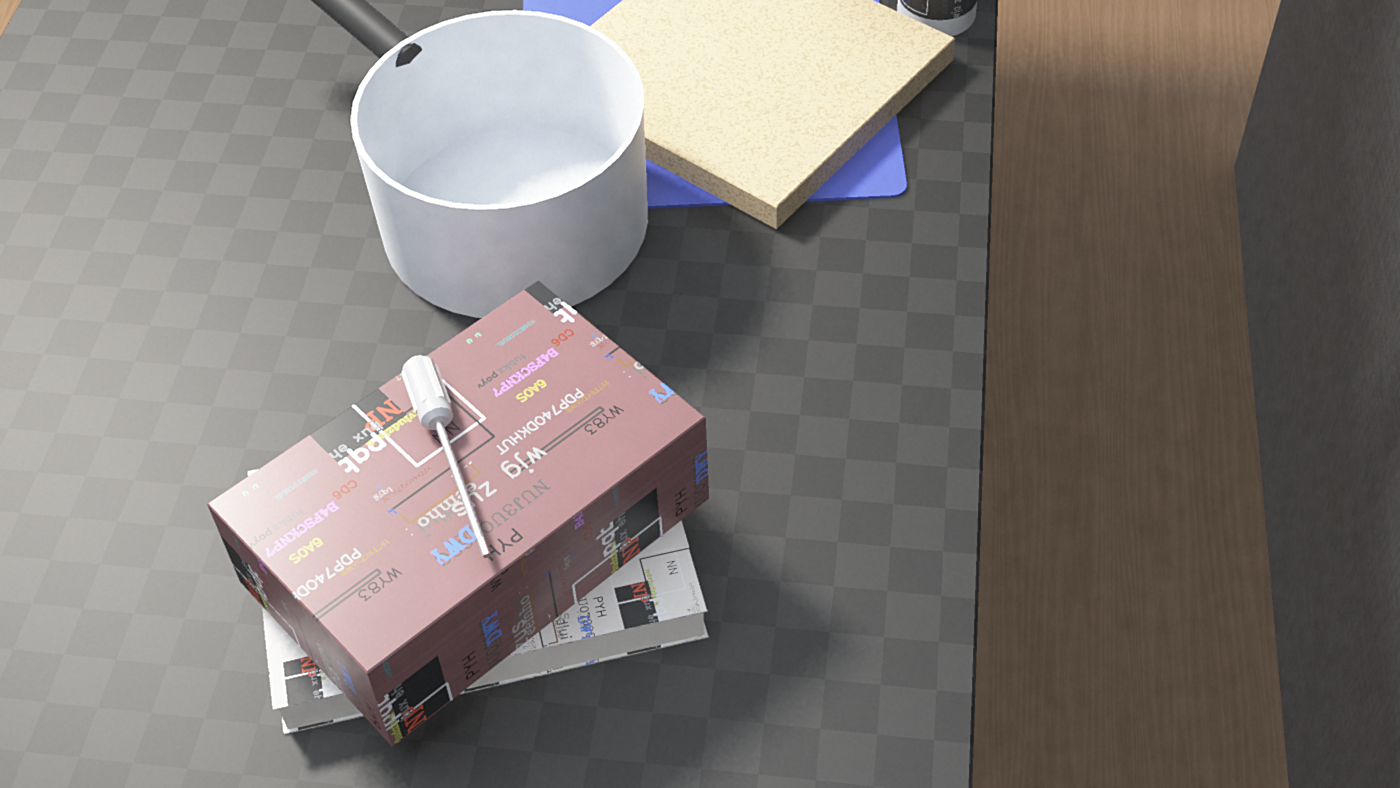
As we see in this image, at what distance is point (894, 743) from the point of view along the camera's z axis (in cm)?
87.5

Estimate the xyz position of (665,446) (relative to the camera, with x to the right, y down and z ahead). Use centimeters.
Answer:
(-1.7, 2.6, 87.3)

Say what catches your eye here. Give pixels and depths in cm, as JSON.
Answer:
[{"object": "screwdriver", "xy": [437, 418], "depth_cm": 87.2}]

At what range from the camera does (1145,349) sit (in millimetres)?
1930

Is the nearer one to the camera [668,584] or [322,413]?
[668,584]

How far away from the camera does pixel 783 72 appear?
115.5 centimetres

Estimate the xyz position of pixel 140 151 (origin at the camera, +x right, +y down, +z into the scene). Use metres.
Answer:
(-0.365, -0.158, 1.158)

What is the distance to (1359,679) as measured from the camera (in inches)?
55.28

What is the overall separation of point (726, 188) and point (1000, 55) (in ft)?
4.044

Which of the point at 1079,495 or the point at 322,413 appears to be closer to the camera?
the point at 322,413

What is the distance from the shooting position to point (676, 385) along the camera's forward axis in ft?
3.352

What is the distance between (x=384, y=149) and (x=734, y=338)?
0.813 feet

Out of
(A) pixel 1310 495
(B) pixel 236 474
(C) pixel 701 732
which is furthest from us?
(A) pixel 1310 495

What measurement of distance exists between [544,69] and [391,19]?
178 mm

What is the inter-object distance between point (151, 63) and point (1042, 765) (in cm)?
98.0

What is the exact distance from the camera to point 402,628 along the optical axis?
812 mm

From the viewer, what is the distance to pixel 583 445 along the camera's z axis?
2.870 ft

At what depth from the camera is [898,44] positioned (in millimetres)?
1169
